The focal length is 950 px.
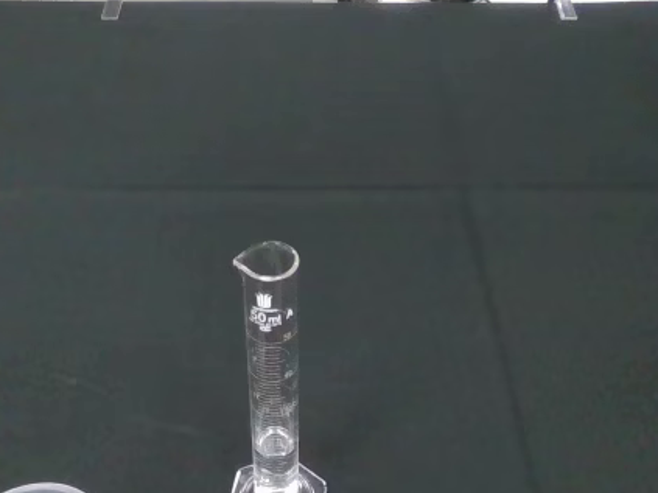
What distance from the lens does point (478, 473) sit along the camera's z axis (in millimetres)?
590

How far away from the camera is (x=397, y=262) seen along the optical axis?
2.405 feet

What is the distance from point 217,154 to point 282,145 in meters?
0.06

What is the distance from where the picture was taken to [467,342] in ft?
2.20

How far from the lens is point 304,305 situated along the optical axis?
695 millimetres

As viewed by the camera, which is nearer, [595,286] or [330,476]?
[330,476]

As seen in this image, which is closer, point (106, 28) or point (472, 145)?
point (472, 145)

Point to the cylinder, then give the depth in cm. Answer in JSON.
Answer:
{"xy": [271, 397], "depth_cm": 49.8}

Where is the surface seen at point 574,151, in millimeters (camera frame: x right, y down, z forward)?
(219, -85, 848)

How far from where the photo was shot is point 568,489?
1.915 ft

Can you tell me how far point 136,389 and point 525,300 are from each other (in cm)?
28.7

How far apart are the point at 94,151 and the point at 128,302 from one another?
193 mm

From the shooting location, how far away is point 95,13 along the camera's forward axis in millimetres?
1014

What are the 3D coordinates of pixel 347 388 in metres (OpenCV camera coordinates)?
(0.013, 0.095, 0.638)

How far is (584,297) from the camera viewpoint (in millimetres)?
708

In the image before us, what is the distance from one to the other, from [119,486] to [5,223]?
27.3 cm

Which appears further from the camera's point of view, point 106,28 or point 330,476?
point 106,28

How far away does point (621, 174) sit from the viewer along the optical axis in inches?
32.46
